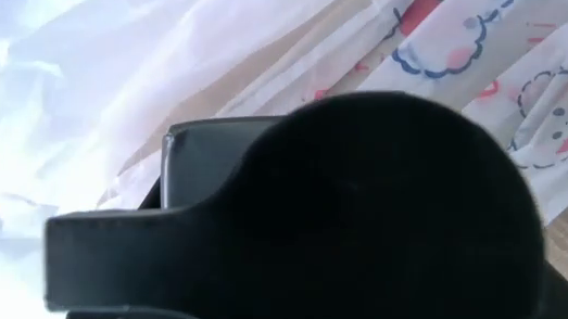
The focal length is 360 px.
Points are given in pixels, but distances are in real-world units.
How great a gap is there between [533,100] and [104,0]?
21.8 cm

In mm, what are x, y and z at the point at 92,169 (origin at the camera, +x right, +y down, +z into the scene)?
(-108, 6, 194)

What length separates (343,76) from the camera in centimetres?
21.7

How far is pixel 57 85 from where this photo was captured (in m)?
0.167

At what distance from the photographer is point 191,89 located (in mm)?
213

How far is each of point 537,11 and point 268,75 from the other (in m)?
0.159

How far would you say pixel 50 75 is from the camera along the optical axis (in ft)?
0.532

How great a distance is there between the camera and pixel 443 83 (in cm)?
20.7

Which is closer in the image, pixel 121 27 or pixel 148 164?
pixel 121 27

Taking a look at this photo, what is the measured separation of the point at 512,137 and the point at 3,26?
23.8cm

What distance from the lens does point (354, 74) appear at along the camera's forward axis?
0.217 meters

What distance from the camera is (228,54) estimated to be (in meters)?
0.209

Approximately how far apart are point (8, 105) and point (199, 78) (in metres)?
0.097

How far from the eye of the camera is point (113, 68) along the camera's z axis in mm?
178

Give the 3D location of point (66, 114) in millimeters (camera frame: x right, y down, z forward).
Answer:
(-112, -23, 177)

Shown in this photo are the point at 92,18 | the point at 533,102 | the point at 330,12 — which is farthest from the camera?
the point at 330,12

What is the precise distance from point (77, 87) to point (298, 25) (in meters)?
0.130

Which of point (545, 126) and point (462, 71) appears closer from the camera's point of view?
point (545, 126)

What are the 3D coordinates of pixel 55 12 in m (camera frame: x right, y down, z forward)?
(-0.096, -0.062, 0.144)

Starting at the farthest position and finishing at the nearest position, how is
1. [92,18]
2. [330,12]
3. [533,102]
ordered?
[330,12] → [533,102] → [92,18]

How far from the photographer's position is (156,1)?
17.2cm

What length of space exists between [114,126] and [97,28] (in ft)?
0.179
